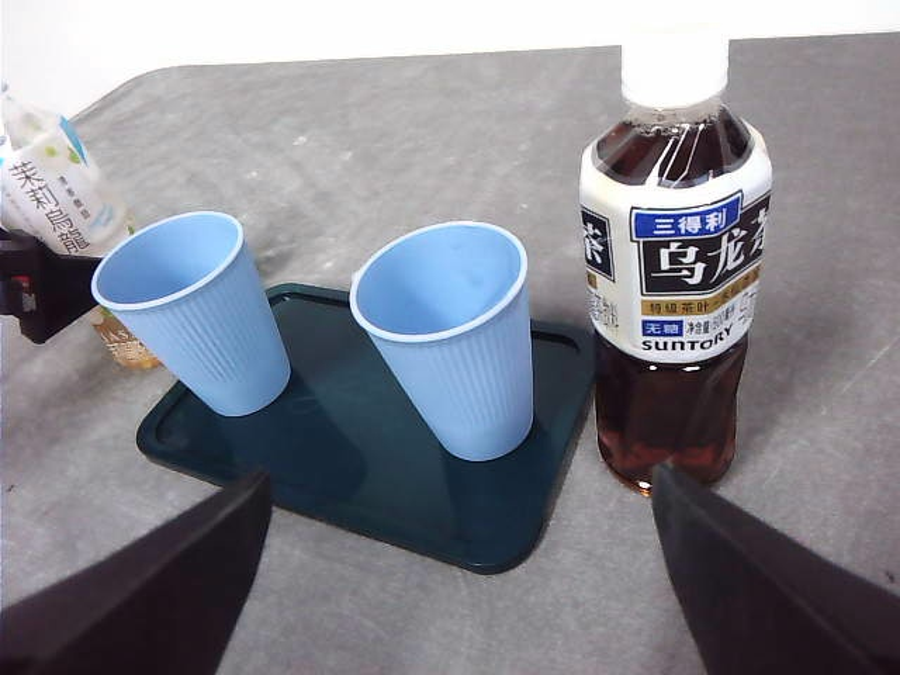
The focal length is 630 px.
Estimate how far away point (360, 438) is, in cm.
36.2
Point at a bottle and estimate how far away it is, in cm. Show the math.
Location: (677, 179)
Edges: (587, 263), (760, 263)
Size in the image = 760 − 587 = 173 px
Physical size ≈ 5.8 cm
Depth = focal length × physical size ÷ size in the image = 630 × 5.8 ÷ 173 = 21.1 cm
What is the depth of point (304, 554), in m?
0.322
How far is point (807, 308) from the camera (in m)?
0.371
